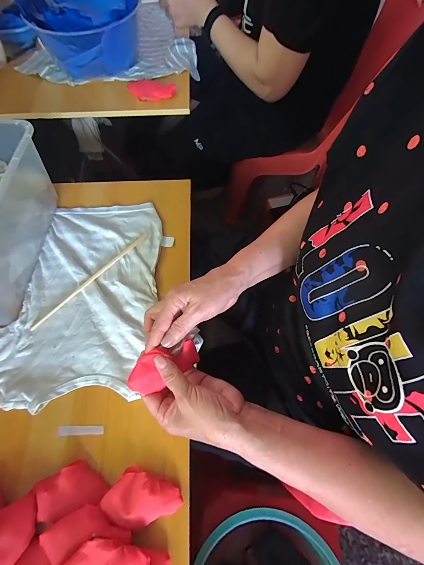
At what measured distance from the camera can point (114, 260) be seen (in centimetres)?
45.0

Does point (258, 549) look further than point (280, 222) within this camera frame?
Yes

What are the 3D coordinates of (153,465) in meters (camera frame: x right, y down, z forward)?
(-0.073, 0.224, 0.359)

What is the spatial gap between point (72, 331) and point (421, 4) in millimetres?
945

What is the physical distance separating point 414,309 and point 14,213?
0.532 m

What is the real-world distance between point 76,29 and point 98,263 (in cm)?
41.6

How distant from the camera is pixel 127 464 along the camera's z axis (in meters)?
0.356

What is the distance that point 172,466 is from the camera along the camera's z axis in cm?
36.1

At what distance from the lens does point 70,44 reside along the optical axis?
1.552 feet

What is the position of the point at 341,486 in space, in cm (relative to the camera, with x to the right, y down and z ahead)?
(12.2, 19.0, 28.2)

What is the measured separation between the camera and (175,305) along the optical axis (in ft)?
1.091

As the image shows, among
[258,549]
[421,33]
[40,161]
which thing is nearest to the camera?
[421,33]

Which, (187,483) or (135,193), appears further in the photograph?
(135,193)

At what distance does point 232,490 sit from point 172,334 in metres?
0.407

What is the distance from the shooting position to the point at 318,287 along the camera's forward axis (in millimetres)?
281

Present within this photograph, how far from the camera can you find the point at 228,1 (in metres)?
0.630

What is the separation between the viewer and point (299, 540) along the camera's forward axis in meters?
0.507

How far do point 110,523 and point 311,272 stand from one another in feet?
1.161

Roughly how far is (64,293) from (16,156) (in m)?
0.206

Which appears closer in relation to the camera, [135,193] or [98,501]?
[98,501]

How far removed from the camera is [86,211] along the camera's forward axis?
0.491 metres

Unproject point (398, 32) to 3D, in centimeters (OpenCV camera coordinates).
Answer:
(43.0, -58.1, 61.2)

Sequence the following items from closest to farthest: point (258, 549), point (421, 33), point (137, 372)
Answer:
point (421, 33), point (137, 372), point (258, 549)
